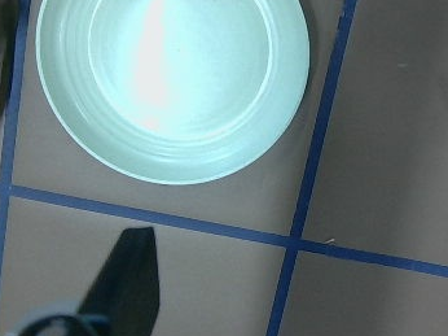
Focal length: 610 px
left-right and up-down from the gripper axis to the plate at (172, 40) ... Left by 10.9 cm and up by 1.5 cm.
the plate approach depth from fingertips ... 30.0 cm.
